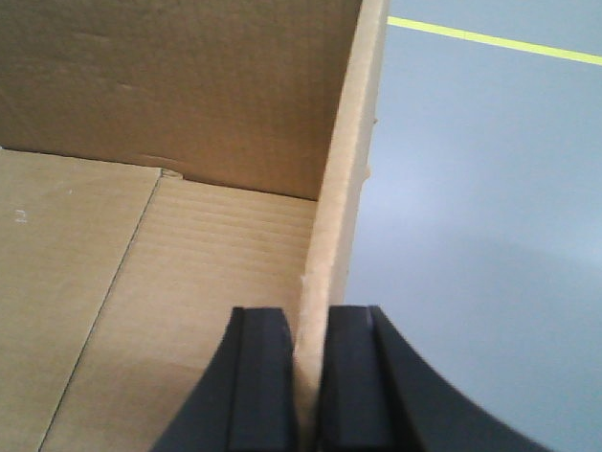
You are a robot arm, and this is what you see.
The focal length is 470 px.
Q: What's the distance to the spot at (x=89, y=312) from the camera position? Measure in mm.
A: The spot at (x=89, y=312) sits about 307 millimeters away.
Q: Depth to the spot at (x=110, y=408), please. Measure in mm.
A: Roughly 276 millimeters.
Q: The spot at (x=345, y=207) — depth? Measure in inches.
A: I'd say 4.3 inches.
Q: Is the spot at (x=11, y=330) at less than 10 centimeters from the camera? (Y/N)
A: N
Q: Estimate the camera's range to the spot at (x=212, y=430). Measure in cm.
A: Its depth is about 7.1 centimeters.
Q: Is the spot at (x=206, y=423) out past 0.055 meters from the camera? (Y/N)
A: Y
